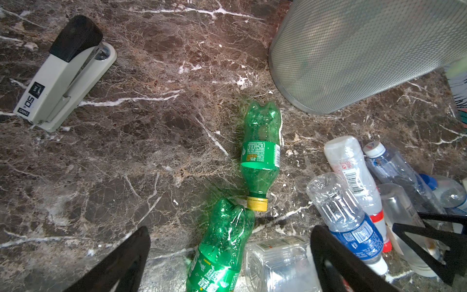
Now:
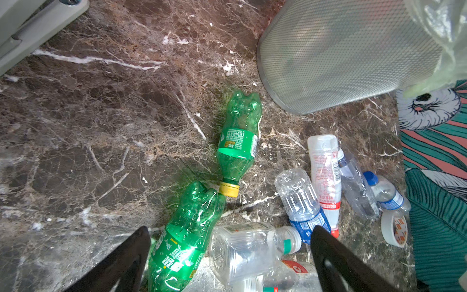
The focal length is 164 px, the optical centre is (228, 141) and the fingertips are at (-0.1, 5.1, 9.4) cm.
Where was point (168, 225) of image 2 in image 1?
[200, 245]
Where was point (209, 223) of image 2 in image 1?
[240, 240]
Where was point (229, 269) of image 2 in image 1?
[267, 290]
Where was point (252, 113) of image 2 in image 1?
[271, 122]
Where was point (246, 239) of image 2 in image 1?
[284, 256]
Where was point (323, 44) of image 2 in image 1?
[336, 39]
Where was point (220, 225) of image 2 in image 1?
[253, 241]
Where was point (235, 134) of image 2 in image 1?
[255, 146]
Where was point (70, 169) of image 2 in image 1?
[113, 199]
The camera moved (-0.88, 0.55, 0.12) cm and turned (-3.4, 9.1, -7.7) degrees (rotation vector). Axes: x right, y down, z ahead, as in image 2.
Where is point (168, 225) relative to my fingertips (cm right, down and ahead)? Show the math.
In image 1: (200, 245)
Lens distortion: small
With the camera's turn undone = (200, 245) rotated by (3.4, -9.1, 7.7) degrees = (160, 230)
Shift in x = 160 - 168 = -8 px, too small to triangulate
Depth ≈ 21.0 cm
Right of the camera ≈ -7.7 cm
Down from the camera ≈ 10.1 cm
Offset = (right, down, depth) - fingertips = (-7.7, 10.1, 21.0) - (-0.1, 5.1, 9.4) = (-7.6, 5.0, 11.6) cm
If I closed now, would that point be between the fingertips? no
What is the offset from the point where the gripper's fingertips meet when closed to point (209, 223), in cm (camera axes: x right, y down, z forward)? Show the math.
In image 1: (240, 240)
Lens distortion: small
With the camera's turn undone = (240, 240) rotated by (3.4, -9.1, 7.7) degrees = (202, 227)
Shift in x = 202 - 209 = -7 px, too small to triangulate
Depth ≈ 21.1 cm
Right of the camera ≈ -2.5 cm
Down from the camera ≈ 9.9 cm
Offset = (right, down, depth) - fingertips = (-2.5, 9.9, 21.1) - (-0.1, 5.1, 9.4) = (-2.4, 4.8, 11.7) cm
If I closed now, would that point be between the fingertips? no
